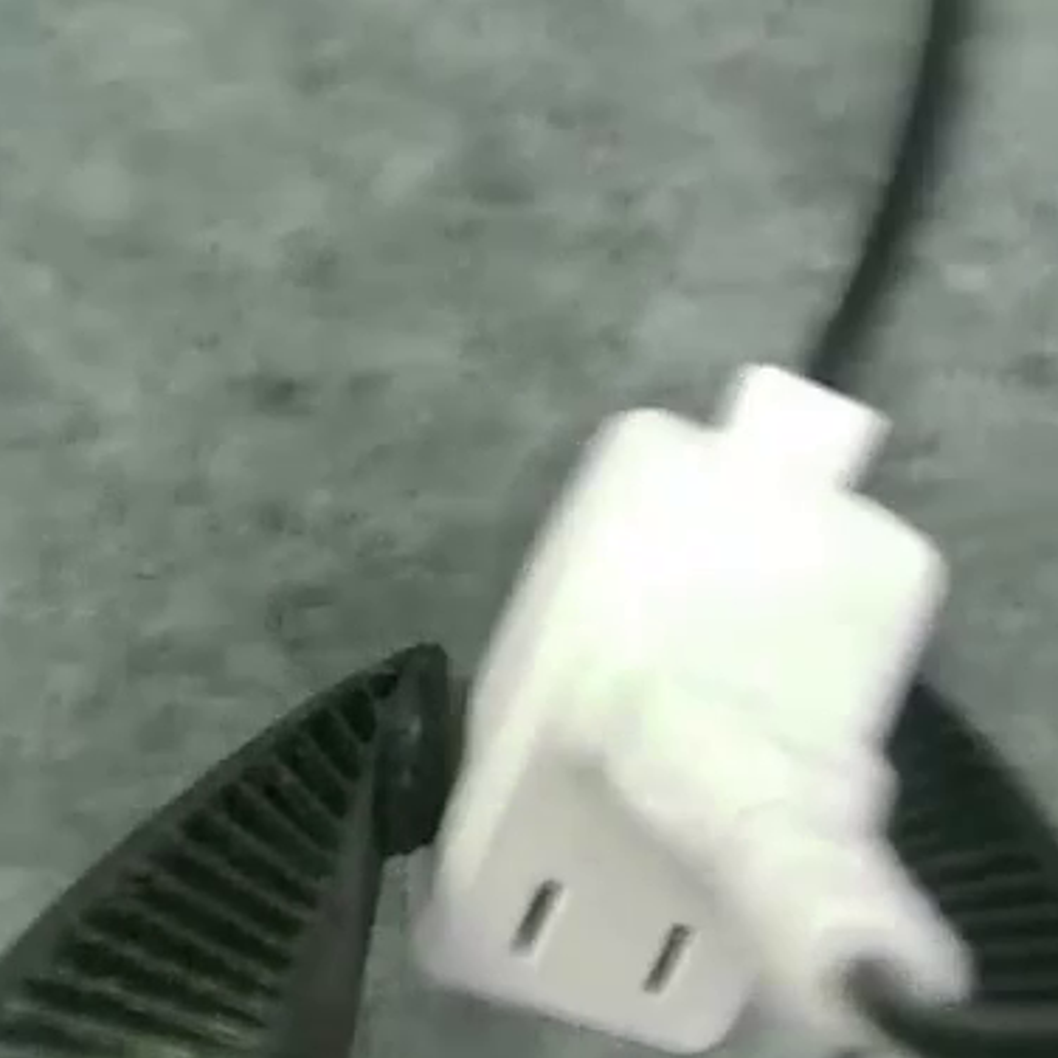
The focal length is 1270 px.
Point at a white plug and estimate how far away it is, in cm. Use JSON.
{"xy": [763, 657], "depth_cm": 9.2}
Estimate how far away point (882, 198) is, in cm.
11.0
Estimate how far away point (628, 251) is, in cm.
11.3
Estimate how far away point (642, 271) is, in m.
0.113
